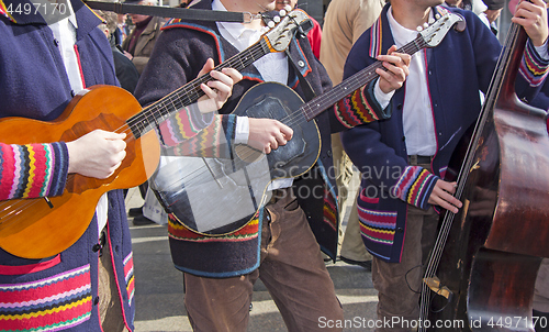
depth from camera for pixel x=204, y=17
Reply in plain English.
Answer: Approximately 155 centimeters.
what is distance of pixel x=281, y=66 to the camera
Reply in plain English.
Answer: 171 centimeters, roughly.
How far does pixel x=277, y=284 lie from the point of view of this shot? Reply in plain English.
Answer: Around 173 centimeters.
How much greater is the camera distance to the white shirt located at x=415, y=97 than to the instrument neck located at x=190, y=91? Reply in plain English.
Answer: 32 centimeters.
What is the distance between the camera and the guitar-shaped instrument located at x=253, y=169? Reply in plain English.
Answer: Approximately 161 centimeters.
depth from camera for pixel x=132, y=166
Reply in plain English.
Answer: Pixel x=132, y=166 sits about 144 centimeters away.
